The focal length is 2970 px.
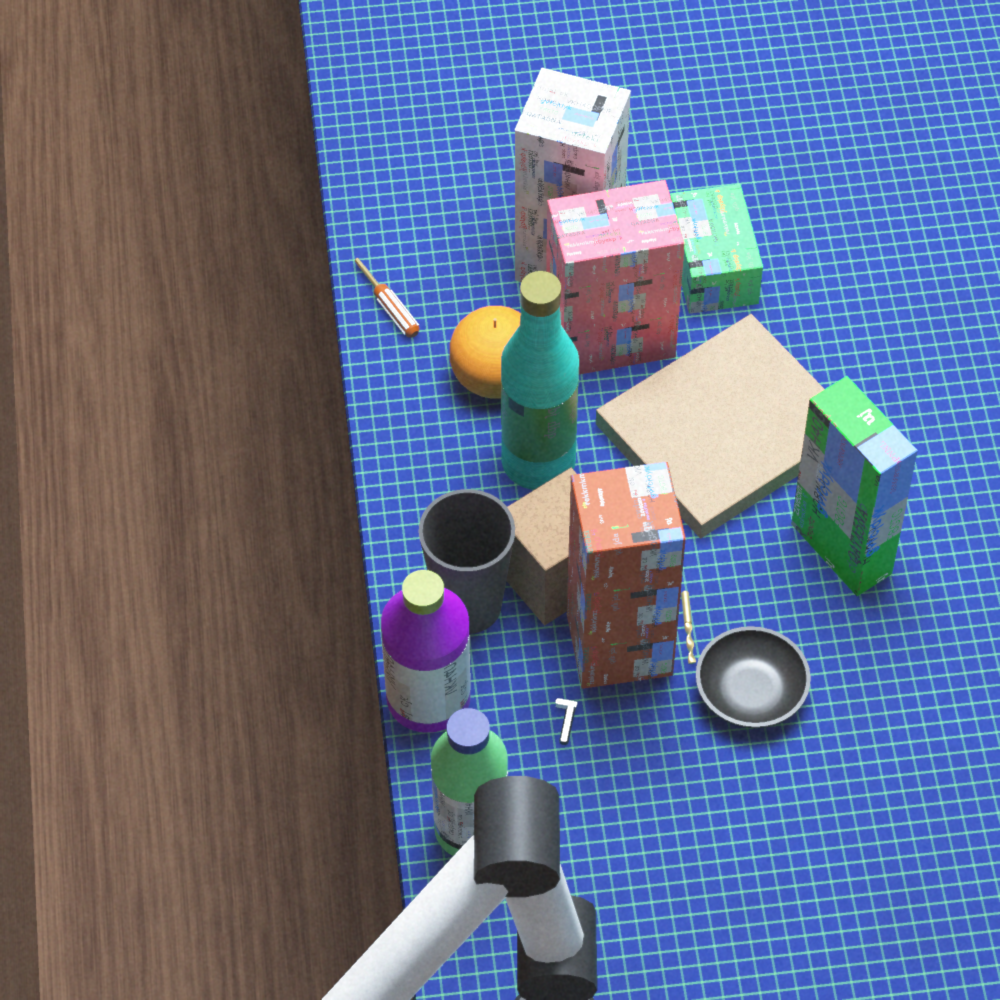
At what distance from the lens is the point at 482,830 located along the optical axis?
1.830 meters

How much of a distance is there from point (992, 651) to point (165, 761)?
42.93 inches

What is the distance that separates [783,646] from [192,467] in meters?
1.163

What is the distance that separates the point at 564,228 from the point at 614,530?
1.024 feet

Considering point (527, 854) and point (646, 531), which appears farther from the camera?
point (646, 531)

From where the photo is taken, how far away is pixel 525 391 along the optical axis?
2.266 meters

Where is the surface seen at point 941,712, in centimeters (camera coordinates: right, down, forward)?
(33.8, 16.2, 226.8)

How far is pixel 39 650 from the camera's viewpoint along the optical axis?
3.165 m

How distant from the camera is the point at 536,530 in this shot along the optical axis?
2260mm

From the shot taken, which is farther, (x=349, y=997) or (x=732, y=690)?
(x=732, y=690)

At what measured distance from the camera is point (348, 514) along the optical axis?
3256 millimetres

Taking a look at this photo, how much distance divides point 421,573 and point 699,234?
464 mm

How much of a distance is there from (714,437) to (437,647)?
1.129ft

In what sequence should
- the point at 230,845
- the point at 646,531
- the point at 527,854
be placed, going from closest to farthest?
1. the point at 527,854
2. the point at 646,531
3. the point at 230,845

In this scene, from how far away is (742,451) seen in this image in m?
2.372

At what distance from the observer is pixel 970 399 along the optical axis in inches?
95.47

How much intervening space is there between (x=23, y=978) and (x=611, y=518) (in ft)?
3.227

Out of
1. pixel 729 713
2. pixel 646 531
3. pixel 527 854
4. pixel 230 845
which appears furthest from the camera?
pixel 230 845

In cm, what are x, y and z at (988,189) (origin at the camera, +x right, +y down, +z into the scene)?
(41.9, -26.6, 254.3)

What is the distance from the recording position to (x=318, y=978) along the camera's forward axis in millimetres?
2960

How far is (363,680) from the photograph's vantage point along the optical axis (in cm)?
314.3

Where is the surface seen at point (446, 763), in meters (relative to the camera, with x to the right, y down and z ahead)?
(-0.038, 0.187, 2.106)

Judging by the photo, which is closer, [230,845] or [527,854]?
[527,854]
